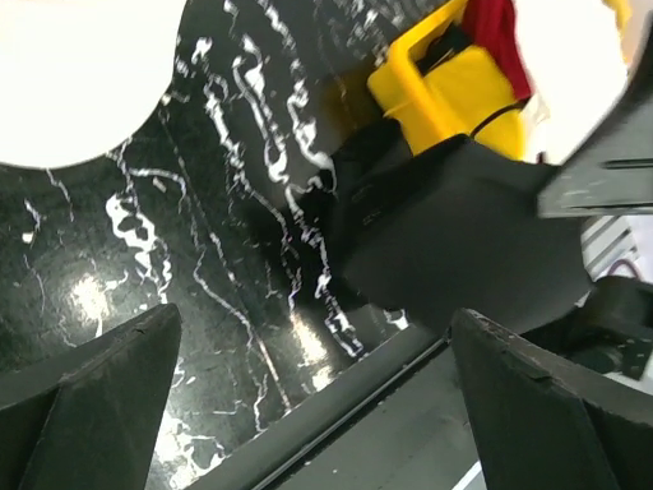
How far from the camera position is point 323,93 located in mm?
447

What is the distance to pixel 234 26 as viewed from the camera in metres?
0.404

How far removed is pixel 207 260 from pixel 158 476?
0.151 m

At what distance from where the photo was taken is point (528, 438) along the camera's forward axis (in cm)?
9.5

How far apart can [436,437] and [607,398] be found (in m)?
0.424

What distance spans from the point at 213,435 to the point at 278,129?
0.803 feet

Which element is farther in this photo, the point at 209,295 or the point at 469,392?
the point at 209,295

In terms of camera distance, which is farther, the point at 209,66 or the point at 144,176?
the point at 209,66

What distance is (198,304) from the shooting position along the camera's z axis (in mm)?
359

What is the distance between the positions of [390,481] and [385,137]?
0.302 metres

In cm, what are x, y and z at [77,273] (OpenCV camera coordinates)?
(-16.0, 1.8, 31.7)

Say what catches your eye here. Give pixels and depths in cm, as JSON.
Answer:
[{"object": "bag", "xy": [42, 54], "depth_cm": 24.3}]

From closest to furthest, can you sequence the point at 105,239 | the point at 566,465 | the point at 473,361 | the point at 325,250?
the point at 566,465 → the point at 473,361 → the point at 105,239 → the point at 325,250

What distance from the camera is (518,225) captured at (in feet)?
0.860

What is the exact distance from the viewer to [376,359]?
17.66 inches

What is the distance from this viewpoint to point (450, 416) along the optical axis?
0.482m

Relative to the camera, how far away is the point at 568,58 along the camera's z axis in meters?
0.480

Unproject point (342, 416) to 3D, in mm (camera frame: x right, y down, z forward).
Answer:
(14, 146, 422)
